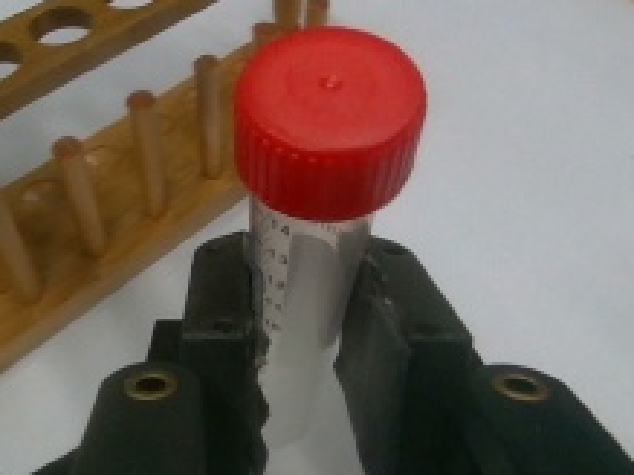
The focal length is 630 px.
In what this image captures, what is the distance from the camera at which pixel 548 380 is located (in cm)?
7.6

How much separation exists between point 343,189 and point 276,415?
0.229ft

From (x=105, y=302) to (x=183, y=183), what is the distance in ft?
0.199

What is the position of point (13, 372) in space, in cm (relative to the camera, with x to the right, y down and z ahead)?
(-11.3, 5.0, 22.0)

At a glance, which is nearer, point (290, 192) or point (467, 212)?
point (290, 192)

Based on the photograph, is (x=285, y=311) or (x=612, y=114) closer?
(x=285, y=311)

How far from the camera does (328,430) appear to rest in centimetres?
22.0

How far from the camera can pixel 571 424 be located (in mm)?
68

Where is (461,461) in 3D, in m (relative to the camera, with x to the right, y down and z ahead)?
(0.017, 0.027, 0.077)

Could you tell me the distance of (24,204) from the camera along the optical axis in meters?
0.252

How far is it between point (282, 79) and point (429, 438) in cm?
4.7

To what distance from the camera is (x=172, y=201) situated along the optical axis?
0.259 m

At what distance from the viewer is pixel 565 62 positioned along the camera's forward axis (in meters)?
0.362

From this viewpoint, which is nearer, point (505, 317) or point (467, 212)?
point (505, 317)

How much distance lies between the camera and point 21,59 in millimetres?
204

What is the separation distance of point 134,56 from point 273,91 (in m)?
0.301

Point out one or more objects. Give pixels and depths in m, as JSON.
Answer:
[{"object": "red screw cap", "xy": [317, 195], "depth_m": 0.067}, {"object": "white bench", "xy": [623, 154], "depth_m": 0.319}]

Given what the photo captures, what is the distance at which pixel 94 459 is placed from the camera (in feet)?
0.186
